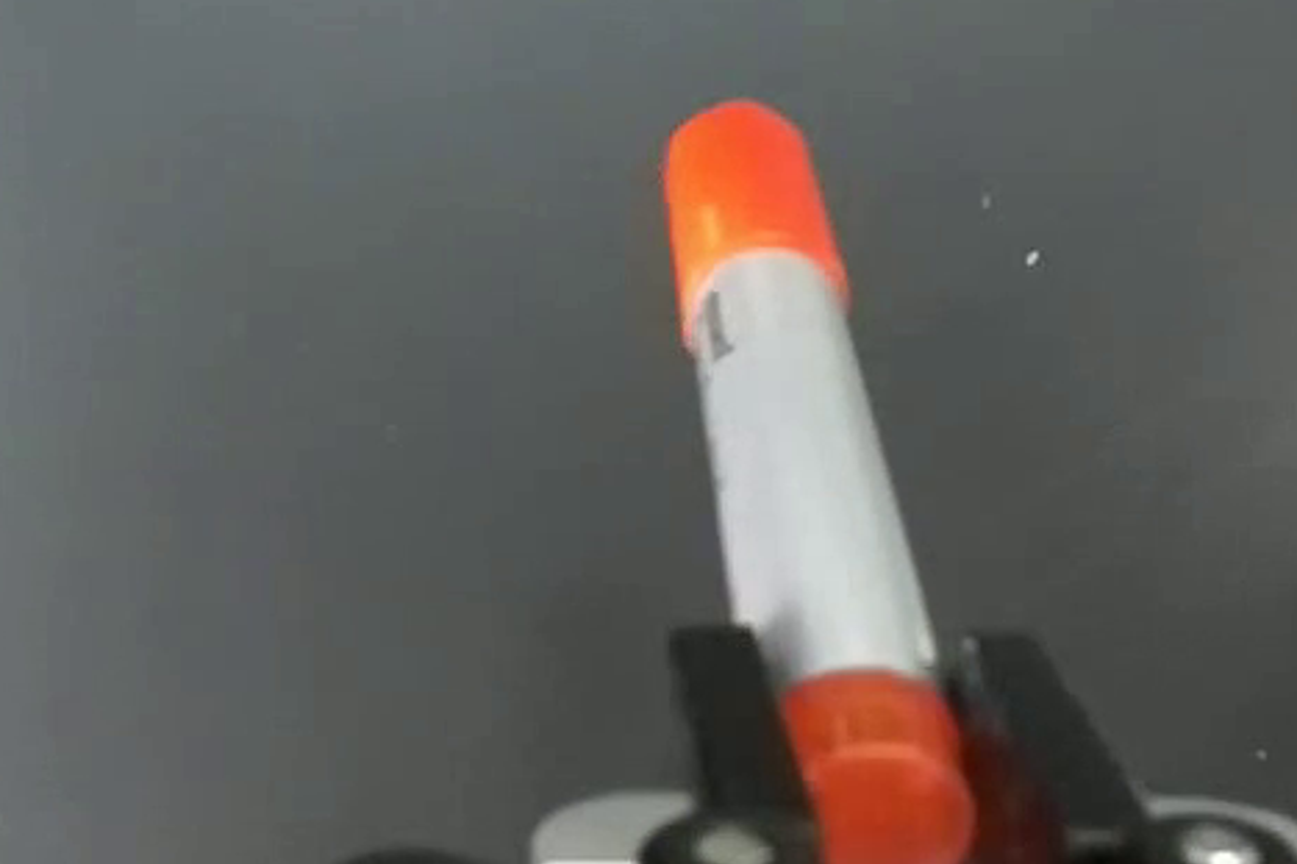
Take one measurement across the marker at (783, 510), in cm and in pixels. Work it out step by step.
Actual span ≈ 1.7 cm
Edge pixels: (720, 526), (890, 484)
Apparent span = sqrt((890 - 720)^2 + (526 - 484)^2) = 175 px
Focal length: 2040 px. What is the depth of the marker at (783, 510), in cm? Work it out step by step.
Depth = focal length * actual span / apparent span = 2040 * 1.7 / 175 = 19.8 cm
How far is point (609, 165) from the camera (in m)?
0.355
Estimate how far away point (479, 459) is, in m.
0.343
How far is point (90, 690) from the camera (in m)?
0.327
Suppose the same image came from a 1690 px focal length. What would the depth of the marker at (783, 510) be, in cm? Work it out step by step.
Depth = focal length * actual span / apparent span = 1690 * 1.7 / 175 = 16.4 cm
